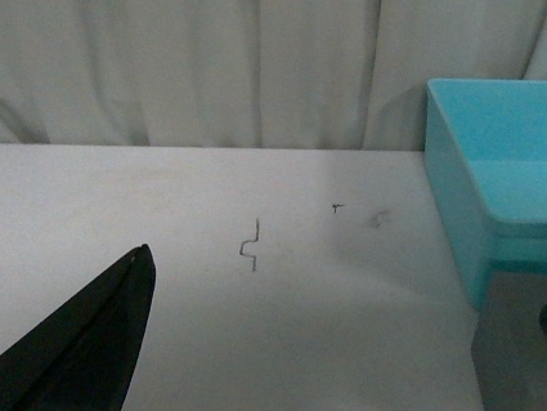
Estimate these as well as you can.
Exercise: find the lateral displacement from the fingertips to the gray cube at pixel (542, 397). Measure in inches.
4.8 inches to the right.
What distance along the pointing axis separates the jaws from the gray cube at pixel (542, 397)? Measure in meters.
About 0.094 meters.
